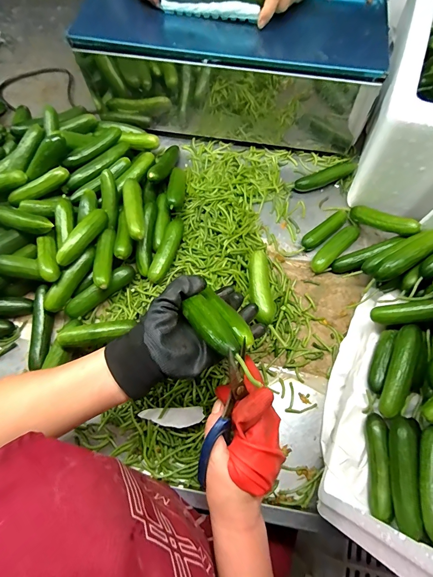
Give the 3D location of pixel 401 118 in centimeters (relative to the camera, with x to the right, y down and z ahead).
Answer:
(23.5, -21.6, 38.5)

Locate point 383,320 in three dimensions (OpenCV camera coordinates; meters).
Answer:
(0.224, 0.043, 0.409)

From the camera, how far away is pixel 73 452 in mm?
236

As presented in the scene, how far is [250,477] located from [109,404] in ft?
0.499

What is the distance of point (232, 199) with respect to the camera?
52.3 centimetres

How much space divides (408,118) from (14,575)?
550 millimetres

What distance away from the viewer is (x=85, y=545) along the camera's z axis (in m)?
0.183

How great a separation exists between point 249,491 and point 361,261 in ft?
1.197

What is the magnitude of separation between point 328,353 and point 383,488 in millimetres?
175

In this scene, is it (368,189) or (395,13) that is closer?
(368,189)

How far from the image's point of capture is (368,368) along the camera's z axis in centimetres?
41.7

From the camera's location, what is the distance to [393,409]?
36.5cm

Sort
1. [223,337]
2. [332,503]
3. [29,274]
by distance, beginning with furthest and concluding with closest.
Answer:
1. [29,274]
2. [332,503]
3. [223,337]

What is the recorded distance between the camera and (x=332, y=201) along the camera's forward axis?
0.565 meters

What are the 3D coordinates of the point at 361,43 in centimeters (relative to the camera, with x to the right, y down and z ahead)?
(22.3, -37.8, 46.9)

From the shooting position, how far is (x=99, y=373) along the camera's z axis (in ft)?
0.981

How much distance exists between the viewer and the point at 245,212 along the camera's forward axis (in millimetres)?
528

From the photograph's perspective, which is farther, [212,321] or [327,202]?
[327,202]

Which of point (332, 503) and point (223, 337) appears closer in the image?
point (223, 337)

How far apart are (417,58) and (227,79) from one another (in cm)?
36.4

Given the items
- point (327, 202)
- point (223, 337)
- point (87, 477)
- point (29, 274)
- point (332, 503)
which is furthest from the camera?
point (327, 202)

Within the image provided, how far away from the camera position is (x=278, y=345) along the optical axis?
18.26 inches

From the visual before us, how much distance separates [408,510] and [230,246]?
1.281 ft
